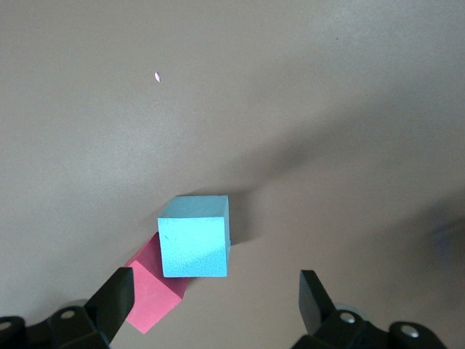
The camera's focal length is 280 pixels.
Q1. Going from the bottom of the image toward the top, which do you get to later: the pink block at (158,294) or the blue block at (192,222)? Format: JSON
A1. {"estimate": "the blue block"}

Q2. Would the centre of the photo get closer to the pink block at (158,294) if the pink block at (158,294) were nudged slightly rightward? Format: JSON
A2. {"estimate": "yes"}

